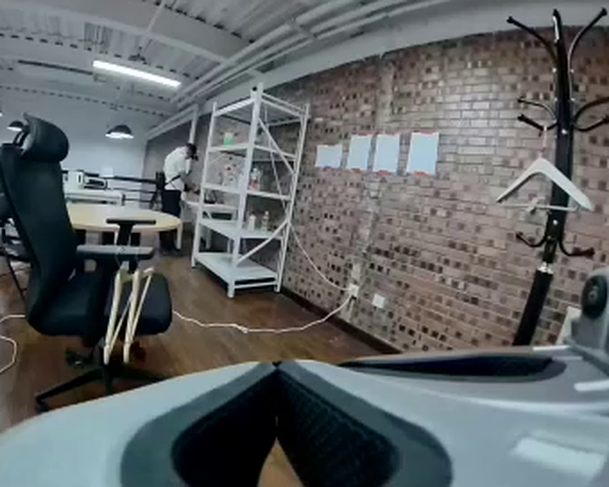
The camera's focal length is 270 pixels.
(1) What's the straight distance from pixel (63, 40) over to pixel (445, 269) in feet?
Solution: Approximately 17.8 ft.
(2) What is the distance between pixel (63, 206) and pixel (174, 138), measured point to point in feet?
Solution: Approximately 16.7 ft.
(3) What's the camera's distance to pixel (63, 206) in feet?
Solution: Approximately 3.0 ft.
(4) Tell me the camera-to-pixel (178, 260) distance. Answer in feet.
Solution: Approximately 10.3 ft.
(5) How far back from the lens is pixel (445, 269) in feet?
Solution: Approximately 5.5 ft.
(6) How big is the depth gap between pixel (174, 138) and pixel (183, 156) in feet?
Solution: Approximately 7.1 ft.
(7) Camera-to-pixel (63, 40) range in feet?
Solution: Approximately 8.0 ft.
